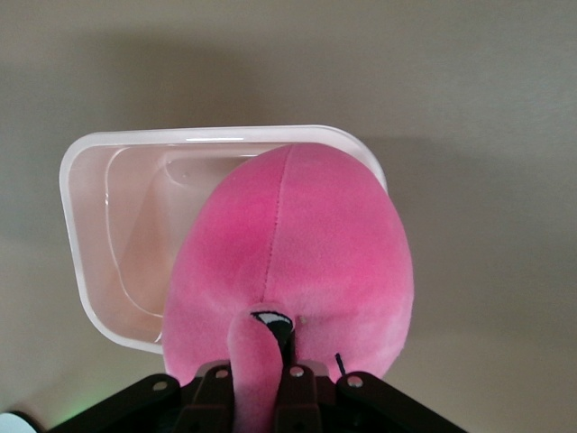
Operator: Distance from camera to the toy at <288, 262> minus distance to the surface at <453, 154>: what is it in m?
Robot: -0.227
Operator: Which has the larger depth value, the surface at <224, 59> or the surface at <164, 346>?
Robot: surface at <224, 59>
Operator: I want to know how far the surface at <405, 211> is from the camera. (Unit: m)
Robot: 0.409
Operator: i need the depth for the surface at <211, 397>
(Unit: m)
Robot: 0.103
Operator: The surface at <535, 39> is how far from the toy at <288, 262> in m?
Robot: 0.357
